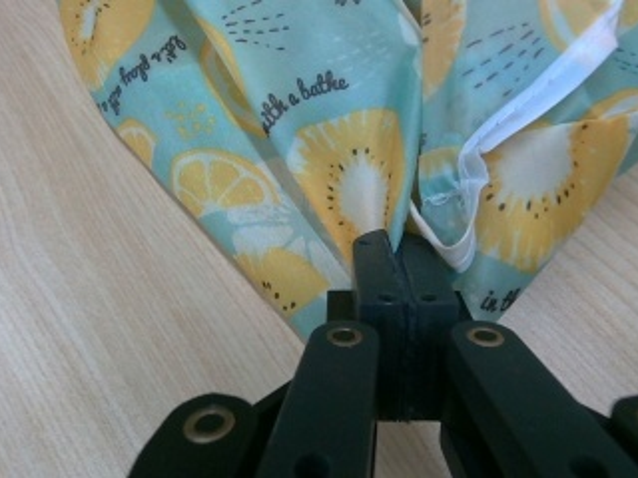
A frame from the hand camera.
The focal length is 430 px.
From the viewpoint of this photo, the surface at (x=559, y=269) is 113 mm away.
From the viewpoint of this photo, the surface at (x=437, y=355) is 79 mm away.
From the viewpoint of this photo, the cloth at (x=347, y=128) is 106 mm away.
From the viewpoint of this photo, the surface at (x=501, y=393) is 56 mm away.
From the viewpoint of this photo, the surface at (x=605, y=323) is 111 mm away.
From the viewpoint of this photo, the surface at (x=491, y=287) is 94 mm away.
